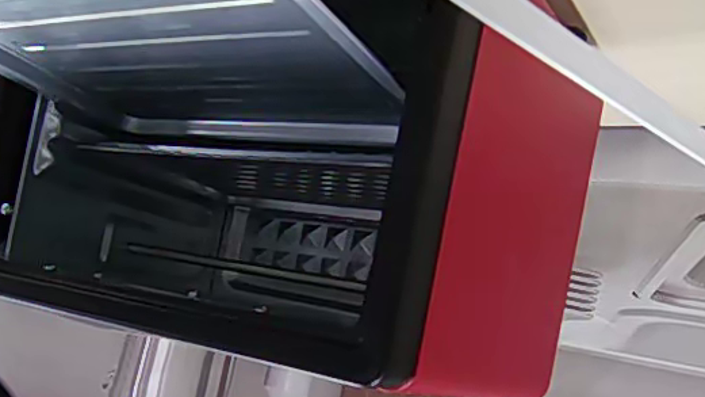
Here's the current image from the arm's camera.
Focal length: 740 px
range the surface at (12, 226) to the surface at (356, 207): 8 inches
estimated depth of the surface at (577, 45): 7 inches
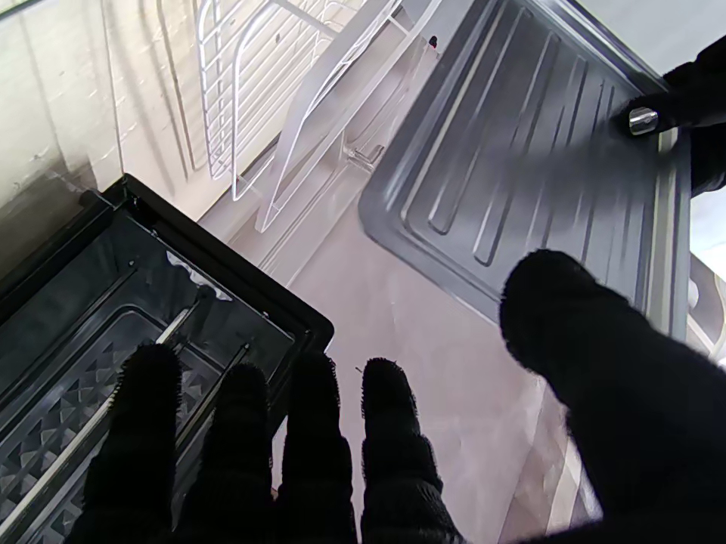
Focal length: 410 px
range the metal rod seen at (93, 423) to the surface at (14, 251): 7 inches
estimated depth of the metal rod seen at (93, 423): 13 inches
